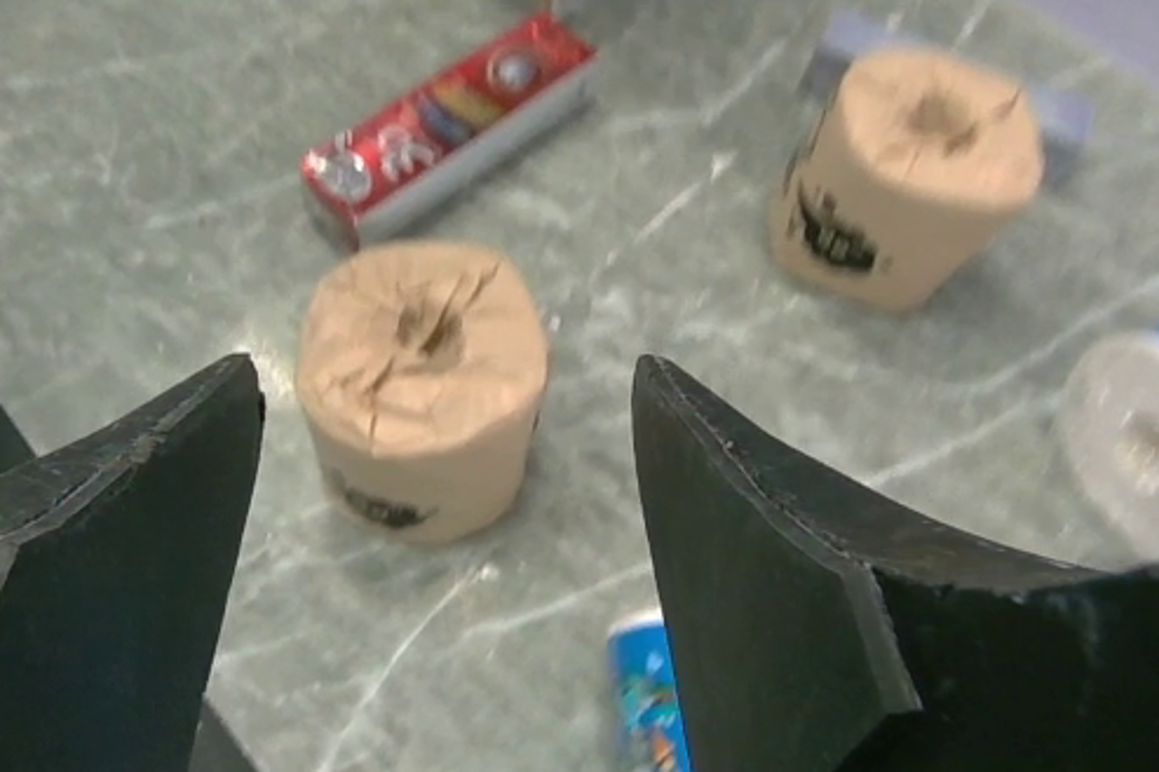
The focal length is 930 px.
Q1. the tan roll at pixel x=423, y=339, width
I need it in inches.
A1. 3.9 inches

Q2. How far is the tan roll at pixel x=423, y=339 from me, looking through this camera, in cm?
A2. 39.5 centimetres

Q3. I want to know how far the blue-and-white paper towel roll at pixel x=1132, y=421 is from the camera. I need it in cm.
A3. 44.0 centimetres

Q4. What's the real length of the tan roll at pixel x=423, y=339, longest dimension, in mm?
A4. 139 millimetres

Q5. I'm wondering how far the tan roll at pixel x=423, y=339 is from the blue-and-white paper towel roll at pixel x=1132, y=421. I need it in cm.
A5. 34.5 centimetres

